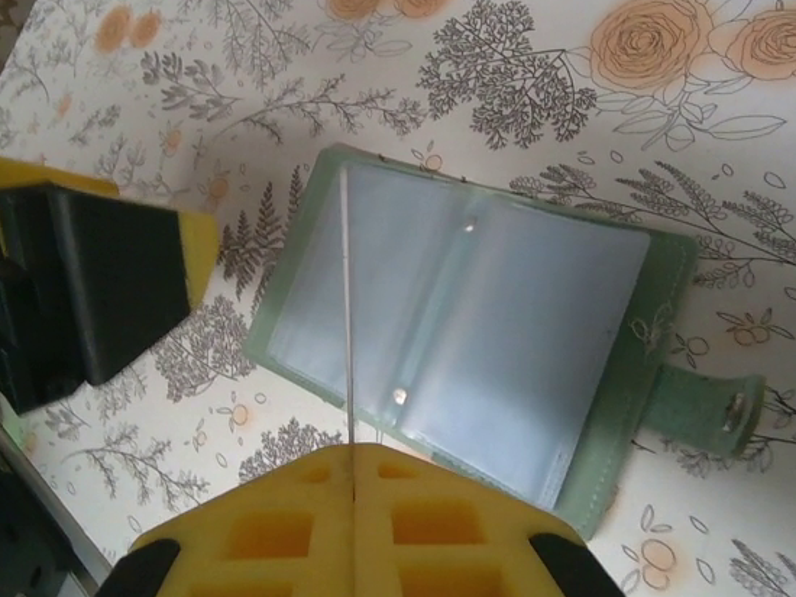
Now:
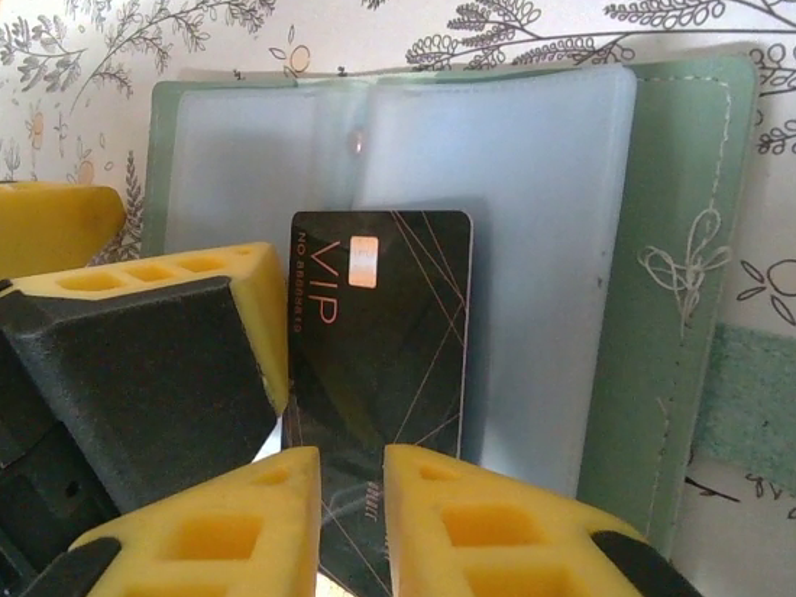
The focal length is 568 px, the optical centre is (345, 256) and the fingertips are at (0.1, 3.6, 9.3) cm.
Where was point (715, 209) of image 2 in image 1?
[670, 305]
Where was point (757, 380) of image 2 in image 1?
[674, 391]
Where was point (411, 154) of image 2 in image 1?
[508, 243]
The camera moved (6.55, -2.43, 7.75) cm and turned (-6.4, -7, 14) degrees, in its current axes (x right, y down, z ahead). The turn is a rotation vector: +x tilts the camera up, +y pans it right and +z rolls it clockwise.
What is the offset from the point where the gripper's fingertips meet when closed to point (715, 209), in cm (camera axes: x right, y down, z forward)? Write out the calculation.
Match in image 1: (670, 305)
Lens distortion: small
Corrected for the turn = (670, 305) rotated by (6.4, 7, -14) degrees = (765, 147)
Shift in y = 147 - 209 = -62 px
Pixels from centre = 147 - 256 = -109 px
Depth = (focal length · move down - pixels from centre · move ahead) / shift = (568 · (-2.43) - (-109) · 7.75) / (-62) = (-1380.24 - (-844.75)) / (-62) = -535.49 / (-62) = 8.6 cm
Right of the camera = (x - centre x) · depth / focal length = (715 - 345) · 8.6 / 568 = 5.6 cm
Down from the camera = (y - centre y) · depth / focal length = (209 - 256) · 8.6 / 568 = -0.7 cm
From the fingertips = (right, down, depth) - fingertips = (5.6, -0.7, 8.6) - (0.1, 3.6, 9.3) = (5.5, -4.3, -0.7) cm
Would the fingertips close on that exact spot? no
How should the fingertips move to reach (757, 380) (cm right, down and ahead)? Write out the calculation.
Match in image 1: (674, 391)
Lens distortion: small
Corrected for the turn = (674, 391) rotated by (6.4, 7, -14) degrees = (786, 237)
Shift in y = 237 - 380 = -143 px
Pixels from centre = 237 - 256 = -19 px
Depth = (focal length · move down - pixels from centre · move ahead) / shift = (568 · (-2.43) - (-19) · 7.75) / (-143) = (-1380.24 - (-147.25)) / (-143) = -1232.99 / (-143) = 8.6 cm
Right of the camera = (x - centre x) · depth / focal length = (757 - 345) · 8.6 / 568 = 6.2 cm
Down from the camera = (y - centre y) · depth / focal length = (380 - 256) · 8.6 / 568 = 1.9 cm
From the fingertips = (right, down, depth) - fingertips = (6.2, 1.9, 8.6) - (0.1, 3.6, 9.3) = (6.1, -1.7, -0.7) cm
Would the fingertips close on that exact spot? no
